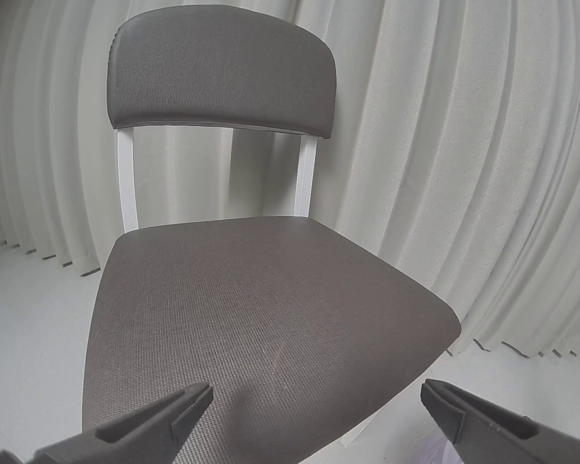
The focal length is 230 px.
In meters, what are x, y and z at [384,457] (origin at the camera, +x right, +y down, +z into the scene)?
(0.215, 0.519, 0.336)

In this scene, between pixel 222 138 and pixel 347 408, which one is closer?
pixel 347 408

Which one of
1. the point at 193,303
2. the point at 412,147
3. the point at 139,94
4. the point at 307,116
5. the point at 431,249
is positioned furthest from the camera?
the point at 431,249

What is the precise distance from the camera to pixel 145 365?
12.1cm

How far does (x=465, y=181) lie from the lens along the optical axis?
18.88 inches

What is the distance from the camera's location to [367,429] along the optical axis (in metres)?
0.408

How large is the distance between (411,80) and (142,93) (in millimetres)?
523

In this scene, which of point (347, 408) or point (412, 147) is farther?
point (412, 147)

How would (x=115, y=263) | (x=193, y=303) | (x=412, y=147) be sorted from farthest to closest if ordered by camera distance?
(x=412, y=147), (x=115, y=263), (x=193, y=303)

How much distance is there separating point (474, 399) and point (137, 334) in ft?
0.680

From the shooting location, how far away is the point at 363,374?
0.135m

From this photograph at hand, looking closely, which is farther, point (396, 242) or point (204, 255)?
point (396, 242)

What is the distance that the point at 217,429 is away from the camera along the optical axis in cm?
9.1

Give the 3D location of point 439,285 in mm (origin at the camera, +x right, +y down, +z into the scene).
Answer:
(480, 159, 618)

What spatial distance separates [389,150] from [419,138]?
0.079 meters

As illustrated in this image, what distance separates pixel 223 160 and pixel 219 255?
38.4cm

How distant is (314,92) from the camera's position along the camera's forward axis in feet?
1.328

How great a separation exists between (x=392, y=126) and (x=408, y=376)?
53.5cm

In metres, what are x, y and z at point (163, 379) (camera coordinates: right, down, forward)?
(-0.083, 0.089, 0.114)

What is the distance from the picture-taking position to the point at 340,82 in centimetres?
47.8

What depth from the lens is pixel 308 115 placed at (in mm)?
418

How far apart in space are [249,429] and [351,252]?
0.278 metres

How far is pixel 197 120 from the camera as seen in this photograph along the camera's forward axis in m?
0.338
